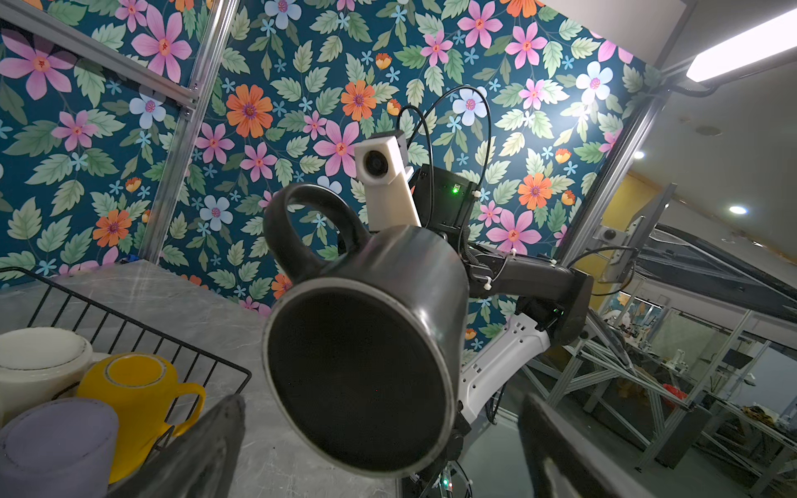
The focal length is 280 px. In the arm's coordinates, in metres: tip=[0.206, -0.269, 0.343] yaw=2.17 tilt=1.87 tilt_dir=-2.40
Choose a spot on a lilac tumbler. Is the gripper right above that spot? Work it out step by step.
Lilac tumbler: at (59, 440)
Where the gripper would land: (354, 472)
Gap right in the picture ≈ -0.171 m
Gap up in the picture ≈ 0.088 m
Picture right, in the arm's axes = (cos(yaw), sin(yaw)) = (cos(2.17), sin(2.17)) = (-0.564, 0.826)
Picture up, in the arm's axes = (-sin(yaw), cos(yaw)) = (-0.826, -0.564)
Move = gap right × picture right + gap up × picture up = -0.171 × (-0.564, 0.826) + 0.088 × (-0.826, -0.564) = (0.024, -0.191) m
New position = tip + move = (0.206, -0.269) + (0.024, -0.191) = (0.230, -0.460) m
Distance to move = √(0.024² + (-0.191)²) = 0.193 m
Lined up (within 0.02 m)? 0.193 ≥ 0.02, so no
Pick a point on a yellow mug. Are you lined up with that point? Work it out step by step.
Yellow mug: at (131, 381)
Where the gripper would land: (354, 472)
Gap right in the picture ≈ -0.196 m
Gap up in the picture ≈ 0.180 m
Picture right, in the arm's axes = (cos(yaw), sin(yaw)) = (cos(2.17), sin(2.17)) = (-0.564, 0.826)
Picture up, in the arm's axes = (-sin(yaw), cos(yaw)) = (-0.826, -0.564)
Move = gap right × picture right + gap up × picture up = -0.196 × (-0.564, 0.826) + 0.180 × (-0.826, -0.564) = (-0.038, -0.263) m
New position = tip + move = (0.206, -0.269) + (-0.038, -0.263) = (0.168, -0.532) m
Distance to move = √((-0.038)² + (-0.263)²) = 0.266 m
Lined up (within 0.02 m)? 0.266 ≥ 0.02, so no
